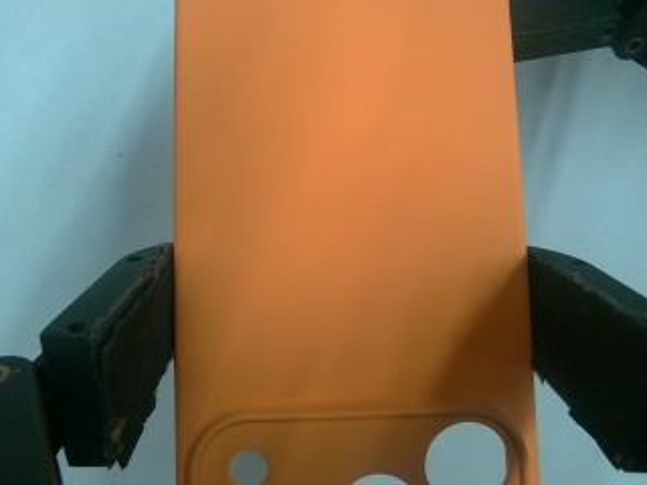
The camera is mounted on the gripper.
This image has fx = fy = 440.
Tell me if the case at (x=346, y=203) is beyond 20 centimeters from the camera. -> No
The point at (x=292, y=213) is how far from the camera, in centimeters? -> Maybe 8.4 centimeters.
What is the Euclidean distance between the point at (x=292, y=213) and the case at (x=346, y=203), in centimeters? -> It comes to 1.1 centimeters.
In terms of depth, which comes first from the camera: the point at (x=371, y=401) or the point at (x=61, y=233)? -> I'd say the point at (x=371, y=401).
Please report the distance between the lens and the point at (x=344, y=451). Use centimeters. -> Somewhere near 8.0 centimeters.
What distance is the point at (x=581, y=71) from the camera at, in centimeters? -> About 20.0 centimeters from the camera.
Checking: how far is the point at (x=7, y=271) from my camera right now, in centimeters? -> Roughly 15.5 centimeters from the viewpoint.
